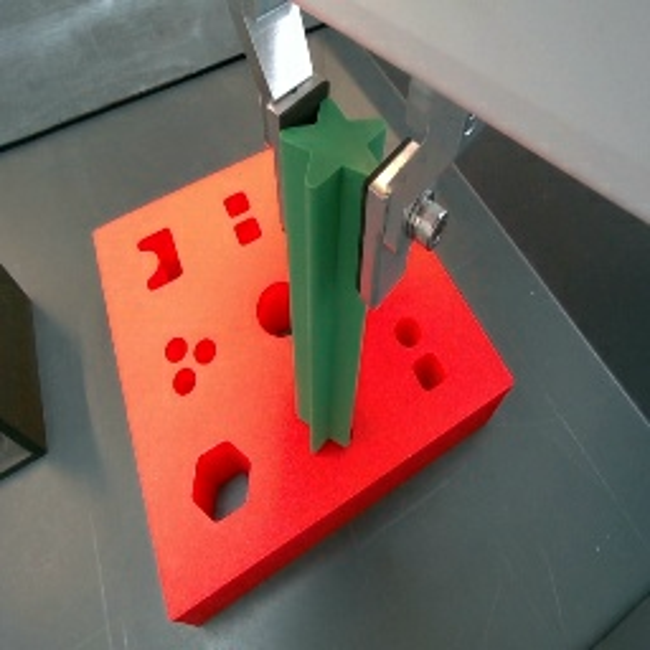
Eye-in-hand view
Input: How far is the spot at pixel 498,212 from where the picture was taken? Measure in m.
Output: approx. 0.374m
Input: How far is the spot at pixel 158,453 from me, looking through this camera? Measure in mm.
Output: approx. 240mm
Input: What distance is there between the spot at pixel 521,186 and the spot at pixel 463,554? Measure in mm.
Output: approx. 239mm
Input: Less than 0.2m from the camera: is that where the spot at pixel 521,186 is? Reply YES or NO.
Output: NO
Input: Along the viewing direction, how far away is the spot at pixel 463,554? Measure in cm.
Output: approx. 26.1cm
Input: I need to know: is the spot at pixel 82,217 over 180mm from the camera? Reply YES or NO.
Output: YES
